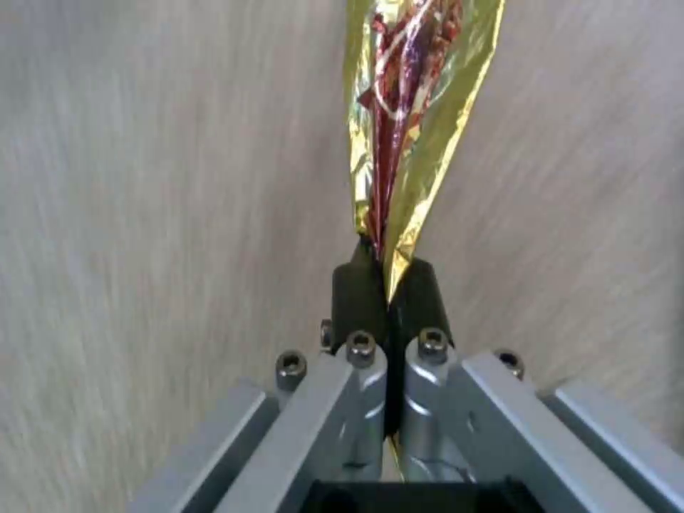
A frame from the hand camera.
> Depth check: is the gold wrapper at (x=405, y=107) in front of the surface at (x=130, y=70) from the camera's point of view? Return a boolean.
true
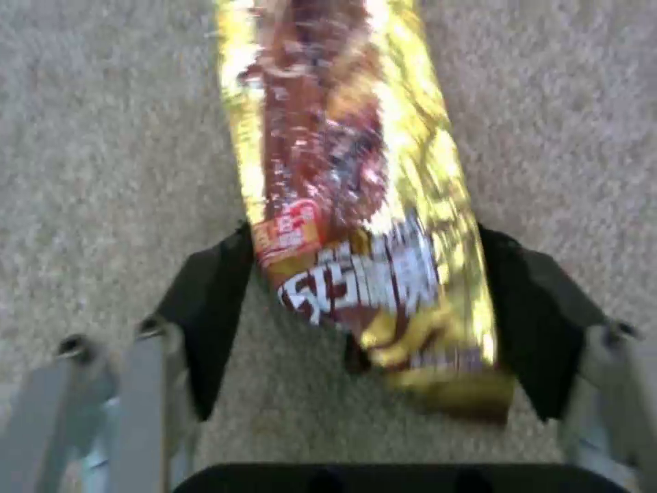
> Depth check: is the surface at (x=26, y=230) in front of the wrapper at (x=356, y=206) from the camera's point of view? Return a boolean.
false
